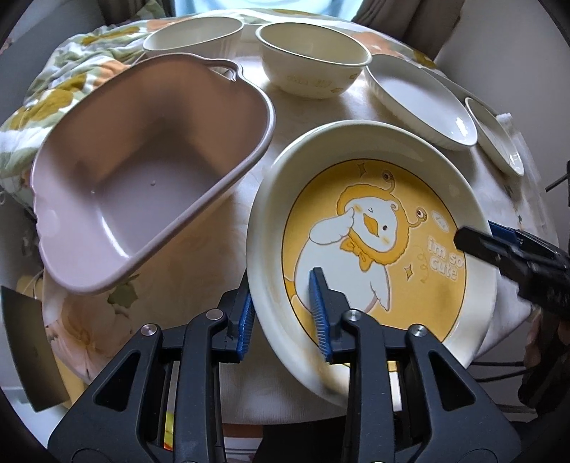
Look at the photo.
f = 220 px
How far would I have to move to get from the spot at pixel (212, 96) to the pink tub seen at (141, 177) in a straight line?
around 3.2 inches
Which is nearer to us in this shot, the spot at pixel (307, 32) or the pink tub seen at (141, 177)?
the pink tub seen at (141, 177)
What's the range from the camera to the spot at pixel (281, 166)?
around 4.7 inches
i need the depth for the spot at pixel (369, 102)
around 8.1 inches
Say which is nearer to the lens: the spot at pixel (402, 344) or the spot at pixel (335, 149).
the spot at pixel (402, 344)
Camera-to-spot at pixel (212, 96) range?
around 4.8 inches
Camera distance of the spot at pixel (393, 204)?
around 6.1 inches
